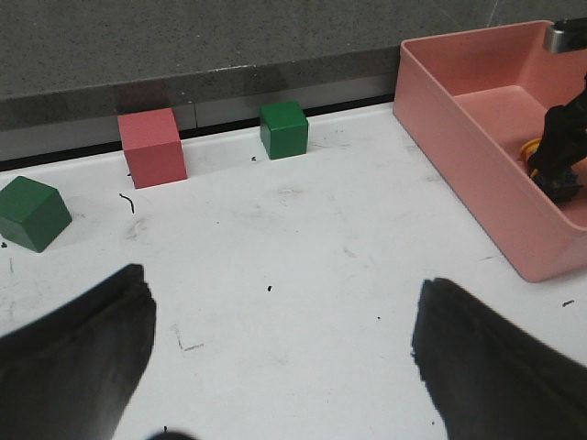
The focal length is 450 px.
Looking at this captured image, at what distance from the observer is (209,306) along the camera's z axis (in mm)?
417

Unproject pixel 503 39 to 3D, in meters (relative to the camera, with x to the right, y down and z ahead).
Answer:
(0.280, -0.214, 0.609)

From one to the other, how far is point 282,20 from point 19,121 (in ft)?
1.103

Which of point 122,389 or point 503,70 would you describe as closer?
point 122,389

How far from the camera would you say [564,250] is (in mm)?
404

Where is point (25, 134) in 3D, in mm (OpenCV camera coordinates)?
(-299, -73, 504)

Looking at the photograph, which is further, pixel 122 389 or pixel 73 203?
pixel 73 203

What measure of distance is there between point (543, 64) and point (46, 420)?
725mm

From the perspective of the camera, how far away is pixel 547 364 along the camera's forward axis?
7.2cm

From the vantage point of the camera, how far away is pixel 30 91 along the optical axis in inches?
18.45

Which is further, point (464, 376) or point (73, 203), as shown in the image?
point (73, 203)

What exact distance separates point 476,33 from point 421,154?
0.568 ft

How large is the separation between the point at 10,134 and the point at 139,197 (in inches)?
6.13

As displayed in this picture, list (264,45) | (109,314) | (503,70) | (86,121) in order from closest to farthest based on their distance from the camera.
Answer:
(109,314), (86,121), (264,45), (503,70)

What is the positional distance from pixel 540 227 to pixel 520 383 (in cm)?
38.4

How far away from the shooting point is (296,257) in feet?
1.510

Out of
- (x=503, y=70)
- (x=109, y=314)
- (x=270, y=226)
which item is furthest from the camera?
(x=503, y=70)

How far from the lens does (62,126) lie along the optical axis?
511mm

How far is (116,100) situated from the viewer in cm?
50.1

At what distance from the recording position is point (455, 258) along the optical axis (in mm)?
468

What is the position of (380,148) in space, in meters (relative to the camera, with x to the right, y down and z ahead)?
(0.110, -0.066, 0.577)

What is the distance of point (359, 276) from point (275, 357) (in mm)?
117

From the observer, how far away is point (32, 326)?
0.254 ft
